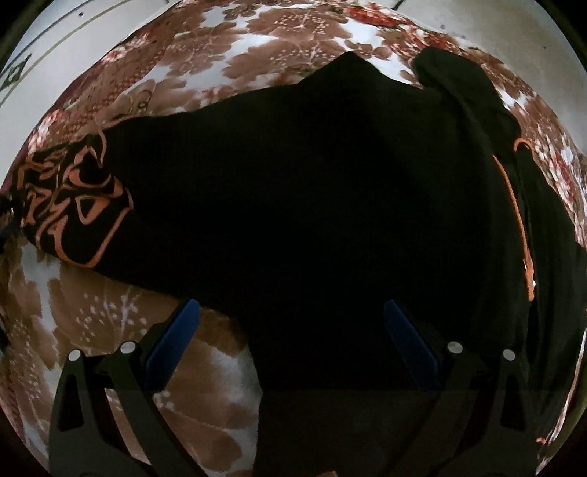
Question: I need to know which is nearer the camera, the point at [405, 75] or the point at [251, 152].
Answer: The point at [251, 152]

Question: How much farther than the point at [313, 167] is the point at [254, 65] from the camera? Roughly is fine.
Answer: 8 cm

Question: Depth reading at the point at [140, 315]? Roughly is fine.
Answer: 12 cm

